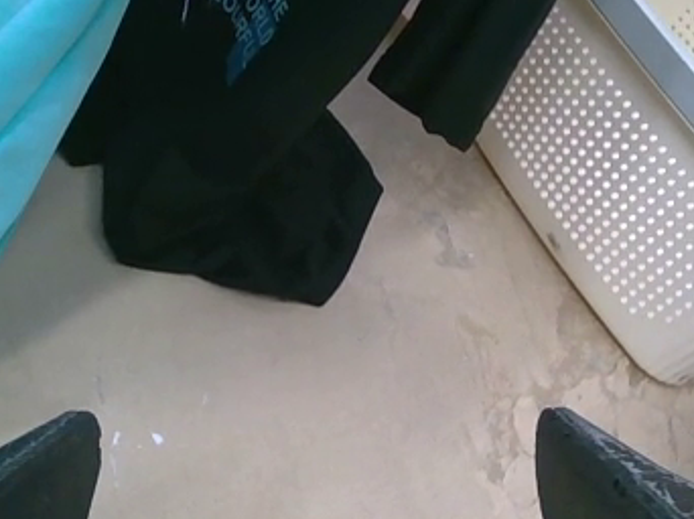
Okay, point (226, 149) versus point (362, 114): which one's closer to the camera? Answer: Looks like point (226, 149).
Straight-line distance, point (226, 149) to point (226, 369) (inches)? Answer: Straight line: 5.1in.
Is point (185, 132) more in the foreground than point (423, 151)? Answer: Yep.
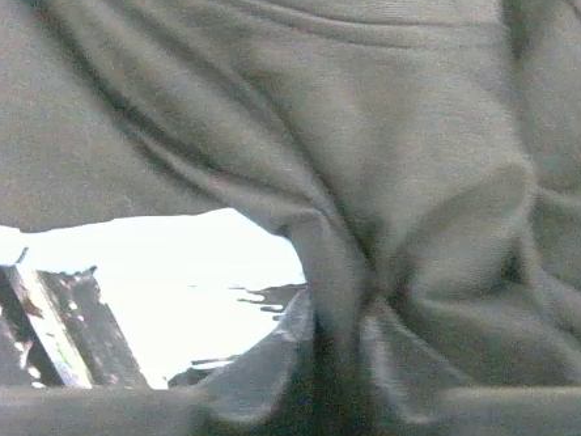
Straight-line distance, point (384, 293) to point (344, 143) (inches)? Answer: Straight line: 1.6in.
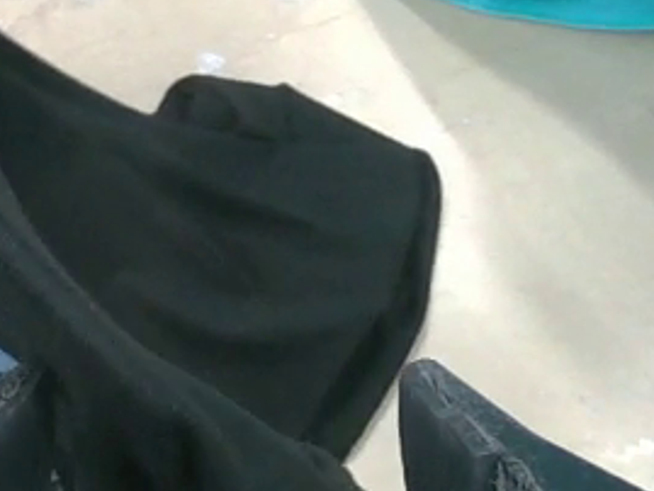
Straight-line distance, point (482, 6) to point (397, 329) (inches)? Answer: Straight line: 8.4in.
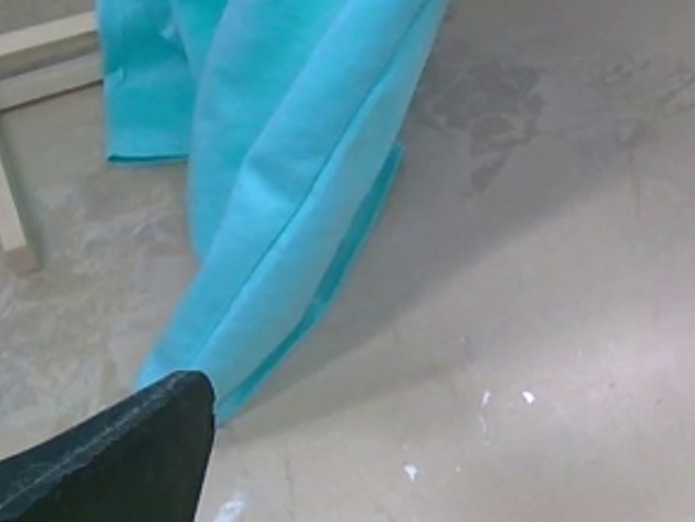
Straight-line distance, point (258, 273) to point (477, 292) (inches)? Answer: Straight line: 5.7in.
